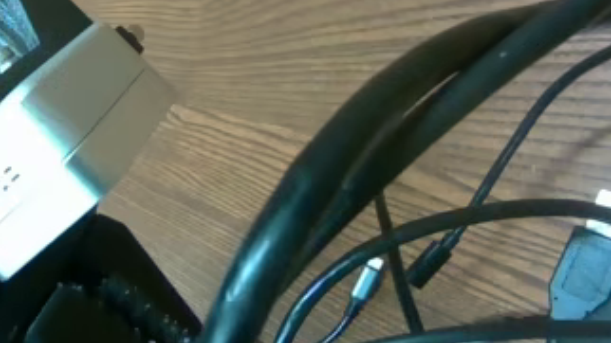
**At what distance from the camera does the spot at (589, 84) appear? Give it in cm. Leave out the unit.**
33.0

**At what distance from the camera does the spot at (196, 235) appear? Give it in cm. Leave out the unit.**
48.5

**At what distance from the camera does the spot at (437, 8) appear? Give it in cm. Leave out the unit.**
39.2

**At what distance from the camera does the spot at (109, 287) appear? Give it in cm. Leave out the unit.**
15.8

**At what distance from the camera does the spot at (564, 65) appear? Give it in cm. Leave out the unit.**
33.9

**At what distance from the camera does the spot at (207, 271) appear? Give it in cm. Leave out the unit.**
46.9

